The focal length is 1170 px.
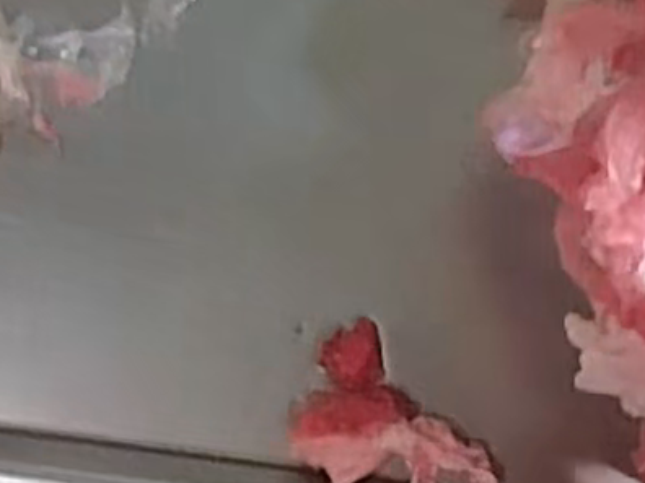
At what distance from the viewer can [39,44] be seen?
558 millimetres

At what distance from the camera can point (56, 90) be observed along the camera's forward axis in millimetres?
557

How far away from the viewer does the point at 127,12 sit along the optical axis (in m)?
0.562

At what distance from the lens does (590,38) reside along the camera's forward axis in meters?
0.423

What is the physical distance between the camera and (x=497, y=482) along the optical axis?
518 millimetres

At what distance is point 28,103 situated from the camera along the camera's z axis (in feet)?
1.829

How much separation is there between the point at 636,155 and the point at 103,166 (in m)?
0.273

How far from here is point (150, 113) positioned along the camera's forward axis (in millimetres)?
557

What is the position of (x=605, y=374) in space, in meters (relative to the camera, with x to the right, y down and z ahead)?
(0.106, 0.050, 0.430)

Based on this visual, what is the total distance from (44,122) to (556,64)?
0.817 feet

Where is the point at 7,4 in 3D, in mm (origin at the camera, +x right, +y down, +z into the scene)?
(-144, -108, 562)

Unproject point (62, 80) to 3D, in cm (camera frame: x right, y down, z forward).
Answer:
(-11.9, -7.3, 55.8)

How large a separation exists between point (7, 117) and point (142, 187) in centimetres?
6.9

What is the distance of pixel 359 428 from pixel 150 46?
202 mm

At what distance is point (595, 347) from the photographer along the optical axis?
0.426 meters

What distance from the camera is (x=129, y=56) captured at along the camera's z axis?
21.95 inches
